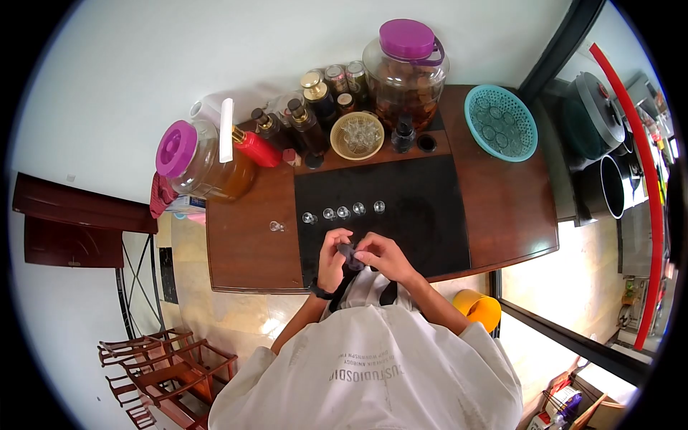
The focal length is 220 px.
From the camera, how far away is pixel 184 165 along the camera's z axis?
47.1cm

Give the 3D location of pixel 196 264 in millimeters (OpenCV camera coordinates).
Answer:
(-1278, 429, 1531)

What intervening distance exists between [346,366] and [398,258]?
23.5cm

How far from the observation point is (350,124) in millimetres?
659

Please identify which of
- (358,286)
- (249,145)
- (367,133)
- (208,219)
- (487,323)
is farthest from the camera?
(487,323)

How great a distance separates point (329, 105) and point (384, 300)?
1.916 feet

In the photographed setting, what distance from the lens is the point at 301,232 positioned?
704 mm

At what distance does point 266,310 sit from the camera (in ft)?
4.695

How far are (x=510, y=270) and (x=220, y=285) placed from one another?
1.804 meters

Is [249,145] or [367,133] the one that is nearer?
[249,145]

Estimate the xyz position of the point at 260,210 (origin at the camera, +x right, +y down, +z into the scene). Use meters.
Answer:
(-0.303, -0.013, 0.737)

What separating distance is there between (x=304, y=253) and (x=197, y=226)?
4.569 ft

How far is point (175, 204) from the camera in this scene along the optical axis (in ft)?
2.427

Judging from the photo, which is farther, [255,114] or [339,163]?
[339,163]

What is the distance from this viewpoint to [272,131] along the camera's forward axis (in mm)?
577

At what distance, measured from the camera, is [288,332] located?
1.302 ft

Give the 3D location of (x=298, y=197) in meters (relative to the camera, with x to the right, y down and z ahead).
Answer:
(-0.161, -0.054, 0.733)

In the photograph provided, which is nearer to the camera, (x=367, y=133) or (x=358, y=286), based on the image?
(x=358, y=286)

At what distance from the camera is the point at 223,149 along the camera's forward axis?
48.6cm

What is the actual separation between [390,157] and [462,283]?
105.6 centimetres

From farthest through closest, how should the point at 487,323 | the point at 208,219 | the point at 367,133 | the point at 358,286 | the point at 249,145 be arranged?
the point at 487,323 → the point at 208,219 → the point at 367,133 → the point at 249,145 → the point at 358,286

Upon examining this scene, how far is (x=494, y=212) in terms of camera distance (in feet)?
1.999

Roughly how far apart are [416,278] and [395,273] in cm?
4.5
